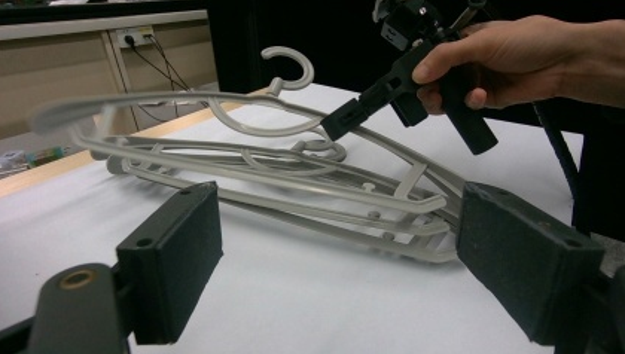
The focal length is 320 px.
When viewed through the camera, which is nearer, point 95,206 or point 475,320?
point 475,320

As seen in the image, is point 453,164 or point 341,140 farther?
point 341,140

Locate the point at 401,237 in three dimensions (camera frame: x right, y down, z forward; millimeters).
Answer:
(80, 54, 291)

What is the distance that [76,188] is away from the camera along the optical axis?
1.209ft

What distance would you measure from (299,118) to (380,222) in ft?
1.013

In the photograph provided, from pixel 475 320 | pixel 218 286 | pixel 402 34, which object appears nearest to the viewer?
pixel 475 320

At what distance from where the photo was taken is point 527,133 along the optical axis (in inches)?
18.76

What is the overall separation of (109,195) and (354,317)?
29.5 centimetres

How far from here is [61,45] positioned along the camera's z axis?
4.380 ft

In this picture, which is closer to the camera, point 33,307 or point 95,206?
point 33,307

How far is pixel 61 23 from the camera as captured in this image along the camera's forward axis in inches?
50.82

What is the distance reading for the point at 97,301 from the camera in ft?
0.181

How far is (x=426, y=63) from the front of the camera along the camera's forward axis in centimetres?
25.3

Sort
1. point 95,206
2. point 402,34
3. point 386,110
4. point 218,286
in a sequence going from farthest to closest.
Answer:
point 386,110 > point 95,206 > point 402,34 > point 218,286

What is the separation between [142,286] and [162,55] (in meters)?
1.804

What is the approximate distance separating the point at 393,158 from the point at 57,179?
0.416 m

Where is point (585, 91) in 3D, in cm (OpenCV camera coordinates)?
(20.4, -6.4, 23.9)

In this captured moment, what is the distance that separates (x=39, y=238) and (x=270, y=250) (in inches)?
8.51

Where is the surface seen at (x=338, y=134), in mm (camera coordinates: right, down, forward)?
(24, -39, 301)

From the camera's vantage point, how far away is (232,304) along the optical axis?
0.236 meters

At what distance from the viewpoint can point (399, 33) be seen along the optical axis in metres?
0.284

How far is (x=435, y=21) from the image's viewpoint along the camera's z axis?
0.887 ft

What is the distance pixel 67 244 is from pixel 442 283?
326mm
